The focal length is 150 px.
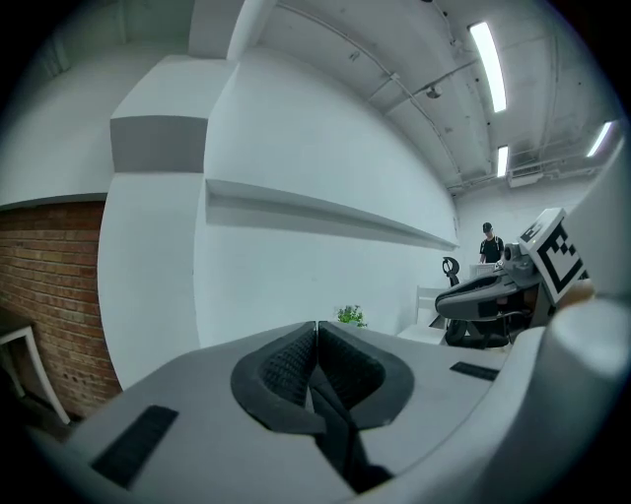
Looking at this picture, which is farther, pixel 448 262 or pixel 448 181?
pixel 448 181

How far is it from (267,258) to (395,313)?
4.574 ft

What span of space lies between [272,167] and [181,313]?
2.407 ft

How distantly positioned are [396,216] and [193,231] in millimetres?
1436

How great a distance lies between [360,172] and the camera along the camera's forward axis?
40.29 inches

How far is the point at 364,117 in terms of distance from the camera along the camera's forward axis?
48.18 inches

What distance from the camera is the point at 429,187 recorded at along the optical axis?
2.05 meters

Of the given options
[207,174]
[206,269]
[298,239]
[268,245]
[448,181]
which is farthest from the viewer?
[448,181]

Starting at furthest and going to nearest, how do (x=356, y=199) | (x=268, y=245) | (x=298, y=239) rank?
(x=356, y=199), (x=298, y=239), (x=268, y=245)

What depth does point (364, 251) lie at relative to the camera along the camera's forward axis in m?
1.15

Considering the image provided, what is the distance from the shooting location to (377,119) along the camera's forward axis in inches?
54.17

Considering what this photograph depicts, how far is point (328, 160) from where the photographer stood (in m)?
0.86

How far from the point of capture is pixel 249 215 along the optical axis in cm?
72.4

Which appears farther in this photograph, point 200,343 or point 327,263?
point 327,263

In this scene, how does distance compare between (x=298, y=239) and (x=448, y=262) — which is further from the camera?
(x=448, y=262)

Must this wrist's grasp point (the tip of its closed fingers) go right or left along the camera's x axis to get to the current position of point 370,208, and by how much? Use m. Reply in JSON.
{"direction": "right", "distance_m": 0.388}

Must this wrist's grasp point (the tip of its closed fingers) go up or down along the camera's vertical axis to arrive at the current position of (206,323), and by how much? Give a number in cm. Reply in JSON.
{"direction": "down", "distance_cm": 27.6}

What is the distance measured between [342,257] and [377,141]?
126.8 cm

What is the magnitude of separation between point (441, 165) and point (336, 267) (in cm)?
348.4

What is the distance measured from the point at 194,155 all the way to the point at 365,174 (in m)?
1.08

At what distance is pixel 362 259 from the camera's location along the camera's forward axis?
1133 millimetres

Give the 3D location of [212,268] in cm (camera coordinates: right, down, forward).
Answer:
(-48.3, 8.6, 61.7)

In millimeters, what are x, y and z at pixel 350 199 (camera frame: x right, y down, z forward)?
(225, -329, 924)

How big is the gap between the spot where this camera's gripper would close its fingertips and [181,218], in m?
0.61

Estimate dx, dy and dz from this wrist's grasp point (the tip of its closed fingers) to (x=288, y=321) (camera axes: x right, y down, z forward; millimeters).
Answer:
(-163, 354, 684)

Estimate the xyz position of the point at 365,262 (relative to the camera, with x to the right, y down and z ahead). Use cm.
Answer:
(39.4, 9.8, 114.9)

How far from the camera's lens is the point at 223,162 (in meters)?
0.54
